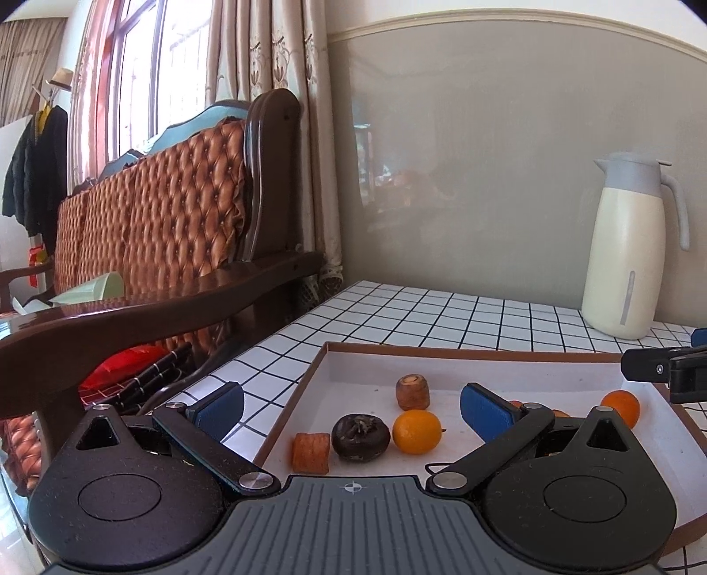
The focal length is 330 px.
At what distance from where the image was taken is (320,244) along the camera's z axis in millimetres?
674

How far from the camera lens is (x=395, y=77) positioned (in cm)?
53.4

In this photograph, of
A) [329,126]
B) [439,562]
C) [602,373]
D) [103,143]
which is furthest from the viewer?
[103,143]

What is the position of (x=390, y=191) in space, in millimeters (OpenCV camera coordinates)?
(73, -224, 622)

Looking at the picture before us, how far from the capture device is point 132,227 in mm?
740

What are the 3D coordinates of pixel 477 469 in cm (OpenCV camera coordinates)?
(2.7, 3.6, 6.3)

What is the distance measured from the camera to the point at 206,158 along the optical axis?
57.5 cm

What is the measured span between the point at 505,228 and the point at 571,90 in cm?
30.0

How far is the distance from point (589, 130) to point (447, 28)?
326mm

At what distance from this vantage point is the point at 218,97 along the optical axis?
63.3 centimetres

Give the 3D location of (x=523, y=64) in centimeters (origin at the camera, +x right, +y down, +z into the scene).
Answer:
(30.4, -43.2, 41.6)

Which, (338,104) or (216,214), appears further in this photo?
(338,104)

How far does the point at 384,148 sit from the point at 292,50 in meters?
0.303

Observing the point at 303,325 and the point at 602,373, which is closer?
the point at 602,373

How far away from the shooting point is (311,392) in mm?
271

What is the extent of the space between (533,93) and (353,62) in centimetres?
36.5

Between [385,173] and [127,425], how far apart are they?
2.053 feet

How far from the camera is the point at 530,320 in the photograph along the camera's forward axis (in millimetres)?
455

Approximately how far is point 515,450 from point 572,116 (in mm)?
605

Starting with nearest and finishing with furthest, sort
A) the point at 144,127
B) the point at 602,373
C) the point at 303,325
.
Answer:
the point at 602,373, the point at 303,325, the point at 144,127

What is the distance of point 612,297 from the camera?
14.46 inches

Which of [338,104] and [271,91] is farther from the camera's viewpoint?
[338,104]

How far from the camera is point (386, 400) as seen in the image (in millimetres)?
298
